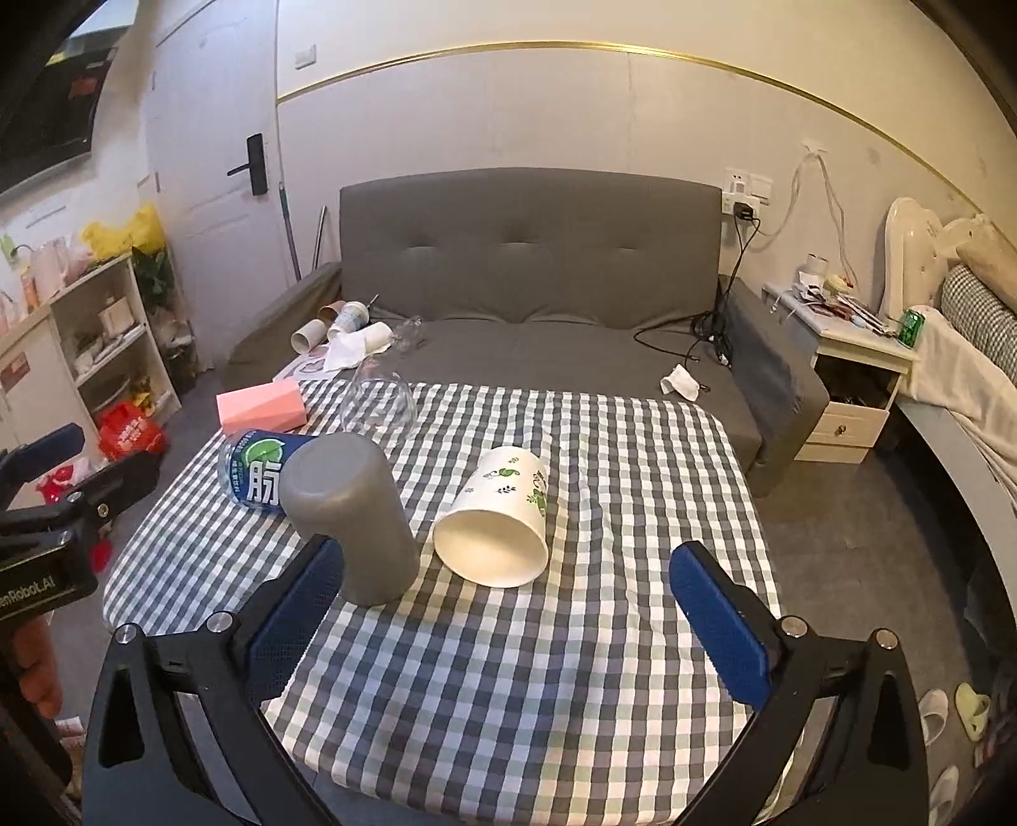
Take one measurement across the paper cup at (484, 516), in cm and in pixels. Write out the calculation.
Actual size ≈ 6.4 cm
Edges: (439, 518), (545, 515)
Size in the image = √((545 − 439)² + (518 − 515)²) = 106 px
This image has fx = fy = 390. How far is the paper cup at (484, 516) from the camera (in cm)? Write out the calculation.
Depth = focal length × actual size / size in the image = 390 × 6.4 / 106 = 23.5 cm
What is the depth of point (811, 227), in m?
0.873
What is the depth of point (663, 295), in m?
0.996
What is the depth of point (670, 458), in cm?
34.6
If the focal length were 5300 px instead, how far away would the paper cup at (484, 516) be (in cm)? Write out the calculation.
Depth = focal length × actual size / size in the image = 5300 × 6.4 / 106 = 320.0 cm
